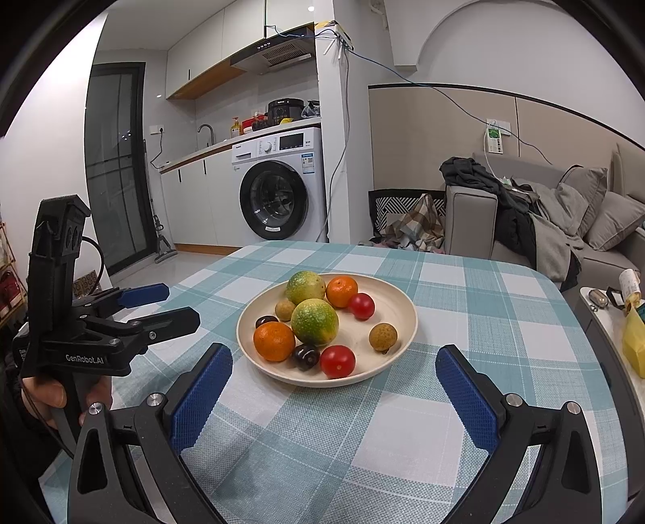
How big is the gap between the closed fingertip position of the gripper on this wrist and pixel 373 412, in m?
0.092

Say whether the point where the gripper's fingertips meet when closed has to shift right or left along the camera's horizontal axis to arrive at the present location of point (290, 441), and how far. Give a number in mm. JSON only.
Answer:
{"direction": "left", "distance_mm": 34}

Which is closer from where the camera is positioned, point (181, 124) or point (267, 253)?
point (267, 253)

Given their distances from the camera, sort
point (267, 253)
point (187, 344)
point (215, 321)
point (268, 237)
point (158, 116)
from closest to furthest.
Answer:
point (187, 344), point (215, 321), point (267, 253), point (268, 237), point (158, 116)

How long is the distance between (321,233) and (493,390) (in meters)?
1.316

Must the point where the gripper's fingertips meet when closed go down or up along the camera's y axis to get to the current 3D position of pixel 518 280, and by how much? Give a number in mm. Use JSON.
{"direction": "up", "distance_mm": 33}

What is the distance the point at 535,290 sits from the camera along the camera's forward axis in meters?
0.311

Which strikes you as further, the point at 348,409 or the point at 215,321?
the point at 215,321

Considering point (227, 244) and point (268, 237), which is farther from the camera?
point (227, 244)

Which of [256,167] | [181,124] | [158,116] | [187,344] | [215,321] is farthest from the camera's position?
[181,124]

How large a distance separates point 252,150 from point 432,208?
117.1 cm

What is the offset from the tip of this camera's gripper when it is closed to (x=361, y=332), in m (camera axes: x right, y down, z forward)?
(0.029, 0.023, 0.140)

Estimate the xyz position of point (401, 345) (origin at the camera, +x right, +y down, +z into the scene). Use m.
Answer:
(0.066, 0.066, 0.233)

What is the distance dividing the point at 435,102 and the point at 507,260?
1138 mm

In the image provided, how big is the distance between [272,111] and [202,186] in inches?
30.85

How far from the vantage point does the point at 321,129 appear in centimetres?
112.2

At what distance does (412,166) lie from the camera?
57.88 inches

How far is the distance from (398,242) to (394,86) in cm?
110.2

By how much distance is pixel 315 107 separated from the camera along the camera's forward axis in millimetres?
1127

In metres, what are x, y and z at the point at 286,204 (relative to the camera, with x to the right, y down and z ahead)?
(-0.305, -0.478, 1.513)

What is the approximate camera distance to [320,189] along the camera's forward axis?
1.247 meters

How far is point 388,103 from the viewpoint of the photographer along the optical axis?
1.327 metres

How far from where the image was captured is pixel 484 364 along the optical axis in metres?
0.204

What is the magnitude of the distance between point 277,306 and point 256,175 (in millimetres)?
1237

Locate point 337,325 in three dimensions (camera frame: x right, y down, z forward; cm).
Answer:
(0.3, 4.5, 24.0)

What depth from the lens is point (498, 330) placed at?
0.805ft

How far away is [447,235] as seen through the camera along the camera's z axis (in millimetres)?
1033
